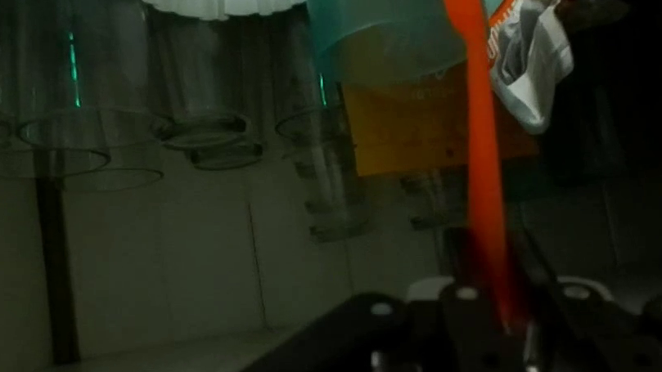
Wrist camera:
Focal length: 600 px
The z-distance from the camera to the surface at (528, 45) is 26.0 cm.
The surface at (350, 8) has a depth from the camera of 25.8 cm.
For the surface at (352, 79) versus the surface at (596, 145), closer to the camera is the surface at (352, 79).
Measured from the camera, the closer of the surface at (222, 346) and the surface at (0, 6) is the surface at (0, 6).
